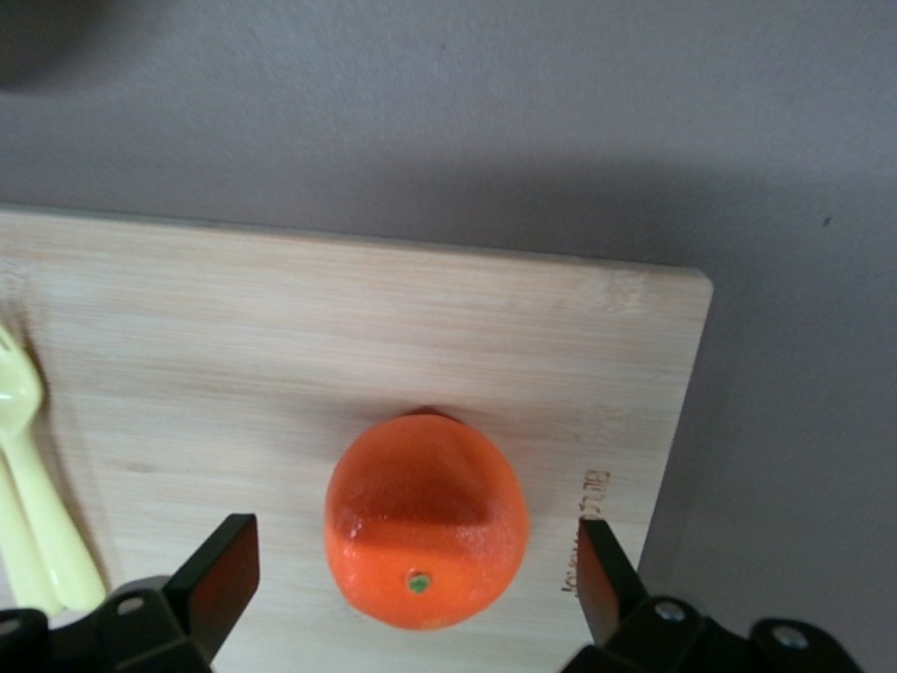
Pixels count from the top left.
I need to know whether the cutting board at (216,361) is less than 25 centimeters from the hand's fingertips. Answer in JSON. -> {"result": true}
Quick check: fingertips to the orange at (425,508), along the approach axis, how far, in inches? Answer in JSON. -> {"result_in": 0.4}
